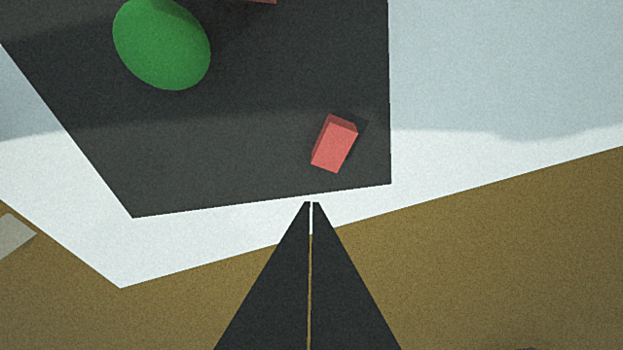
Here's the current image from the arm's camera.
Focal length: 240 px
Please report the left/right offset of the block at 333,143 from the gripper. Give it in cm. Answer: 2 cm to the right.
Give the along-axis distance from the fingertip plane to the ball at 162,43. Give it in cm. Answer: 6 cm.
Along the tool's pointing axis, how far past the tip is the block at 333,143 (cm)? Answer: 9 cm.
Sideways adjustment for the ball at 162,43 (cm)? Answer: 9 cm to the left.
